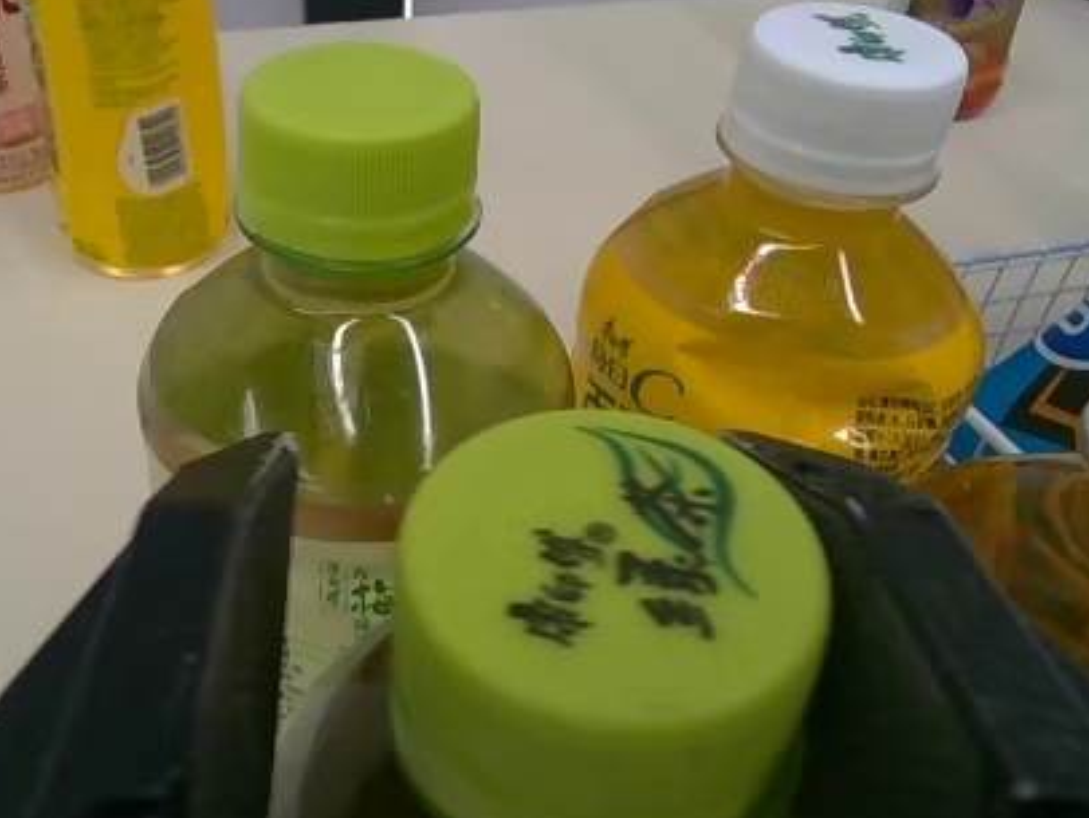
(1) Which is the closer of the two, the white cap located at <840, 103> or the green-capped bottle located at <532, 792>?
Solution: the green-capped bottle
